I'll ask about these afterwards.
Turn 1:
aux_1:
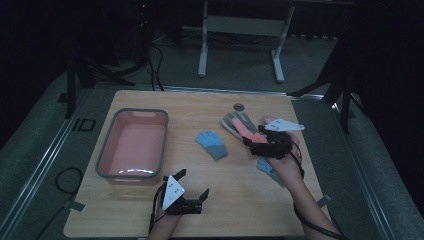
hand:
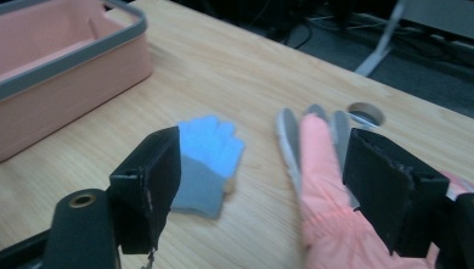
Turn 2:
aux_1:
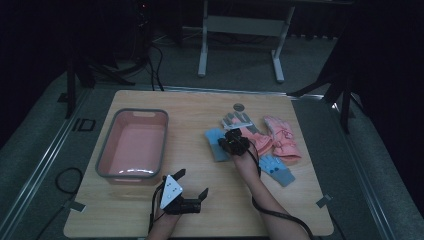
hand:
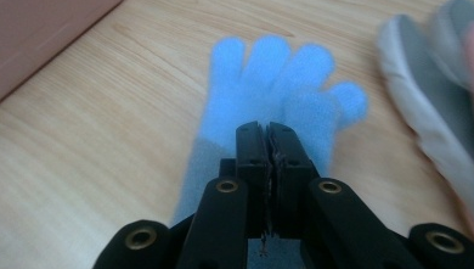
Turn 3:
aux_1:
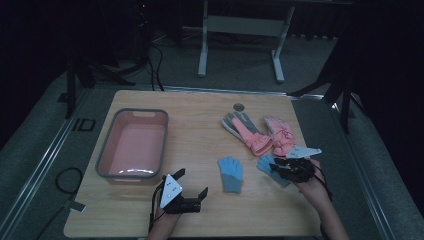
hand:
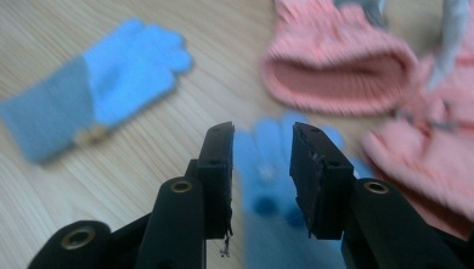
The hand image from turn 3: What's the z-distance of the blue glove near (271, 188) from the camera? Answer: around 0.153 m
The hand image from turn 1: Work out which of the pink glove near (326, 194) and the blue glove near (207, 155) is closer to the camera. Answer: the pink glove
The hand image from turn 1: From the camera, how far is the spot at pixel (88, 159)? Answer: around 0.304 m
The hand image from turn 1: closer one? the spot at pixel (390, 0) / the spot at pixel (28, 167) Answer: the spot at pixel (28, 167)
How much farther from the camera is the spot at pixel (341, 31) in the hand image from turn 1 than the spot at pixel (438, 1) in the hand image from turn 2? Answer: 1.552 m
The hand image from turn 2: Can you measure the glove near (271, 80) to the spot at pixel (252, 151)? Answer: around 0.051 m
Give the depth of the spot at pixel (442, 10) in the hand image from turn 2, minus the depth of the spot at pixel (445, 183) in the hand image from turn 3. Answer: 0.034 m
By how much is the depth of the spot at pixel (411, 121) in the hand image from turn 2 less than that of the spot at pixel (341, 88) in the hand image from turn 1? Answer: 0.260 m
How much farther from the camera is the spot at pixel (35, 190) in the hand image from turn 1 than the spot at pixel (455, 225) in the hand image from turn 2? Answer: 0.146 m
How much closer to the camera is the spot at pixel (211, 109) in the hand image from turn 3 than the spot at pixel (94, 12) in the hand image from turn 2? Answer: 0.031 m
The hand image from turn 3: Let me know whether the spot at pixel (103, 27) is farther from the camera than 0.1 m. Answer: yes
